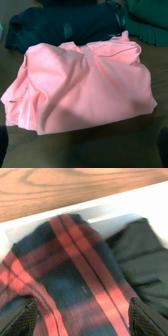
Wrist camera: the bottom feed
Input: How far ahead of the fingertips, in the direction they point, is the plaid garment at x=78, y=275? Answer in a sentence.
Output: Along where the gripper points, the separation between its tips and the plaid garment at x=78, y=275 is 0.078 metres.
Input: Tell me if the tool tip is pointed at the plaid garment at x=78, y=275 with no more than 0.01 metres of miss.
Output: No
